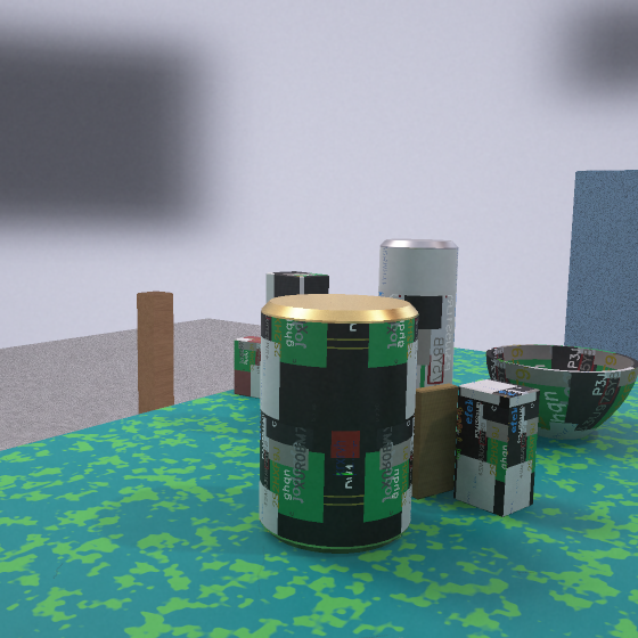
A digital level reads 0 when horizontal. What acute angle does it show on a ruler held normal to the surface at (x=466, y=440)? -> approx. 0 deg
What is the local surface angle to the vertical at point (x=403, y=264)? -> approx. 0 deg
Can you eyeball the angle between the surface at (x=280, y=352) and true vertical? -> approx. 0 deg
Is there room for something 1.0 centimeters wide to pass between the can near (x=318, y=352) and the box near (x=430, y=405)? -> yep
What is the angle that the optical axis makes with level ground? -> approx. 8 deg
